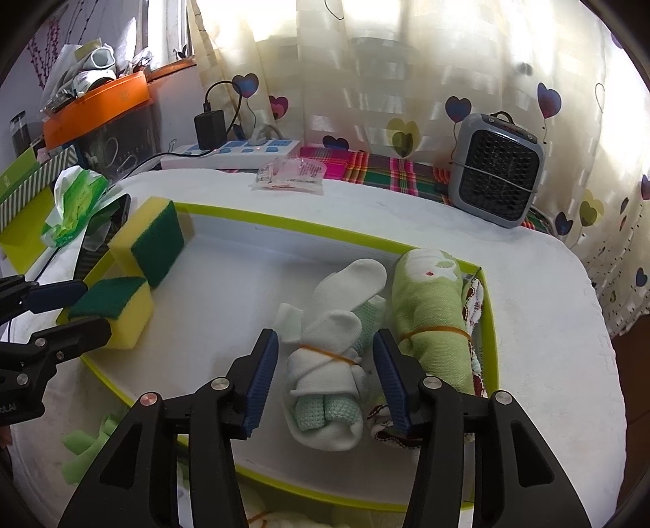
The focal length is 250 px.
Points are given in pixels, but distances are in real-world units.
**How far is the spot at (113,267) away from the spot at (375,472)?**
I'd say 0.234 m.

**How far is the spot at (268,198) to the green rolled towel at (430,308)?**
Estimated: 0.207 m.

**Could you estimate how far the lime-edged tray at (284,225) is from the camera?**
About 0.175 m from the camera.

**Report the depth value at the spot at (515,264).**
0.205 m from the camera.

